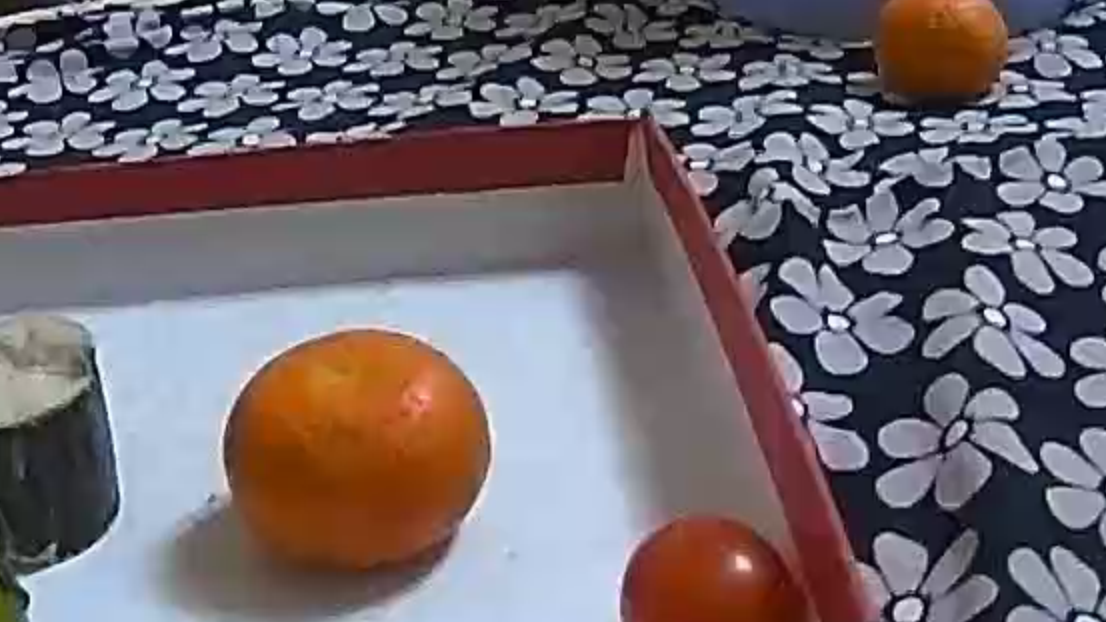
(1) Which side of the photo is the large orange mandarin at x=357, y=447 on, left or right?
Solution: left
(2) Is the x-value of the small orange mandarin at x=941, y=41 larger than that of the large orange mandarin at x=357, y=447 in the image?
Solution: yes
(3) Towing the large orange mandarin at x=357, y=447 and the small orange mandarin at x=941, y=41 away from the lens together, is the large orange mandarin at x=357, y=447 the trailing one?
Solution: yes
